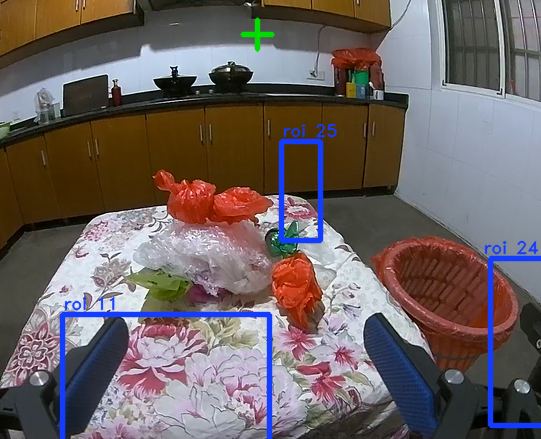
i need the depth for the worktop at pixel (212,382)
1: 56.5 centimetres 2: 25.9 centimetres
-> 2: 25.9 centimetres
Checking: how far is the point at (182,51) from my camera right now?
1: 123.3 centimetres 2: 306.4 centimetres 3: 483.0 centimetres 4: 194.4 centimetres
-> 4: 194.4 centimetres
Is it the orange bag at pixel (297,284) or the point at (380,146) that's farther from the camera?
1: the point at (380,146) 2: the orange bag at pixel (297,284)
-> 1: the point at (380,146)
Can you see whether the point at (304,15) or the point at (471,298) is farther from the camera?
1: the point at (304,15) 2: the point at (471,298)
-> 1: the point at (304,15)
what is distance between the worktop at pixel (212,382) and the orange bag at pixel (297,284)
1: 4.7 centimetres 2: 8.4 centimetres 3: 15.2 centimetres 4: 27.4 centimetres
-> 3: 15.2 centimetres
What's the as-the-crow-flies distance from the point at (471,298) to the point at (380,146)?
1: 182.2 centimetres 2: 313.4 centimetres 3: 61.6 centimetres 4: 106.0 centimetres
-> 1: 182.2 centimetres
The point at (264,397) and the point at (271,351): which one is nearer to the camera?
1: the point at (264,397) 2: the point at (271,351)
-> 1: the point at (264,397)
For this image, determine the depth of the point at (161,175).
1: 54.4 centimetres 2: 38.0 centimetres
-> 2: 38.0 centimetres
